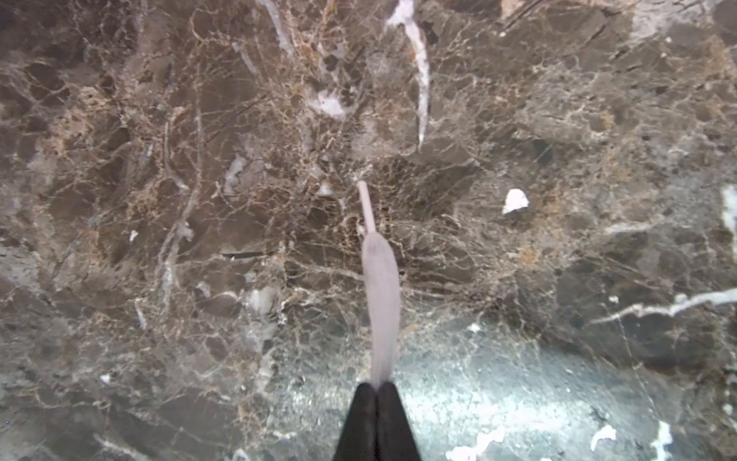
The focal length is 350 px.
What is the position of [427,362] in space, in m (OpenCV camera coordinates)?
(0.025, 0.051, 0.154)

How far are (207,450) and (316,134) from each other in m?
0.14

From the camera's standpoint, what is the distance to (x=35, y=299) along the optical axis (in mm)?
158

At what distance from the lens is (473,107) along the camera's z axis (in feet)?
0.45

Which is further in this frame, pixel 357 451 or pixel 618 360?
pixel 618 360

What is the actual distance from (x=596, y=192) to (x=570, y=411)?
87mm

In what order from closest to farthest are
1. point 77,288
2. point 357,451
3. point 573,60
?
point 357,451
point 573,60
point 77,288

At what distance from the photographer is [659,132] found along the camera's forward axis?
0.13 m

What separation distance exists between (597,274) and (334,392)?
119 mm

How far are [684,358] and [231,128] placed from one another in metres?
0.21

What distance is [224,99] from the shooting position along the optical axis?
140 millimetres

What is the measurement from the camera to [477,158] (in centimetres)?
13.9

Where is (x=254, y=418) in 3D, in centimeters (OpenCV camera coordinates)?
(-5.0, 7.6, 16.2)

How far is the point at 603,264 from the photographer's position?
0.473ft

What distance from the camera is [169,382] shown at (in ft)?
0.53

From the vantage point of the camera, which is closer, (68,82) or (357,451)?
(357,451)

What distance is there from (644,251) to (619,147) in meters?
0.04

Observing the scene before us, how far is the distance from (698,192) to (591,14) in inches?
3.06

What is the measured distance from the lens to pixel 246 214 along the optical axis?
0.15 metres

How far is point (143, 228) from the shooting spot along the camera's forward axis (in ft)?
0.49

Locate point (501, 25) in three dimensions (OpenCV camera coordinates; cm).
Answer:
(5.1, -7.4, 13.0)

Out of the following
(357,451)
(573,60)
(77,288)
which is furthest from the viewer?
(77,288)
